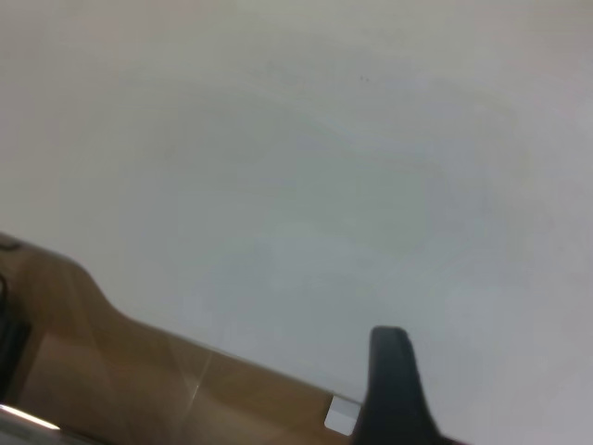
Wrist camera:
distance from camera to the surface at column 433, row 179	45.0 cm
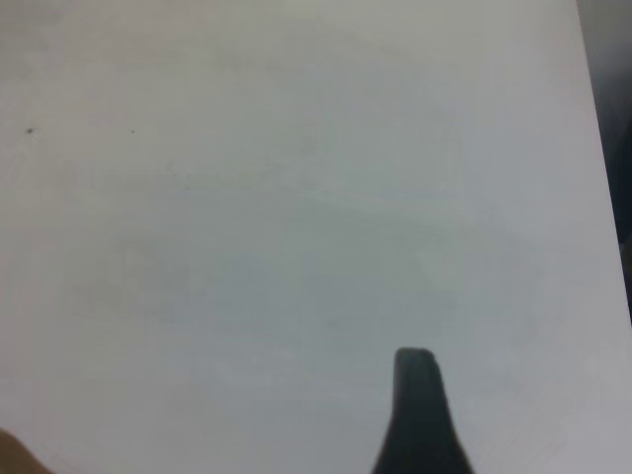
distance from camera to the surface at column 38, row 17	59.5 cm
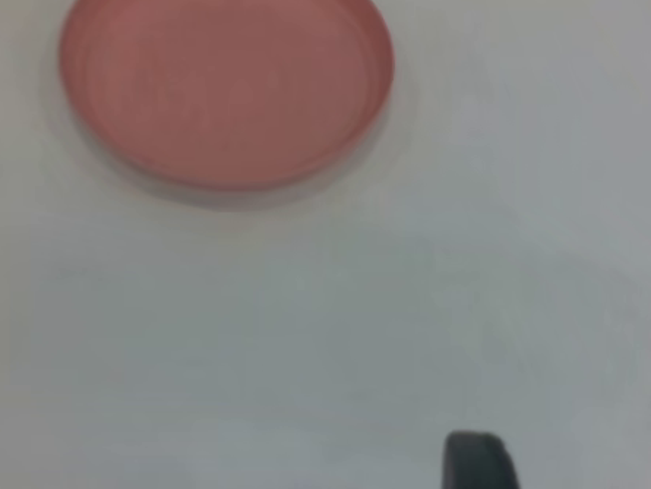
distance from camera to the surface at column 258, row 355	46.5 cm
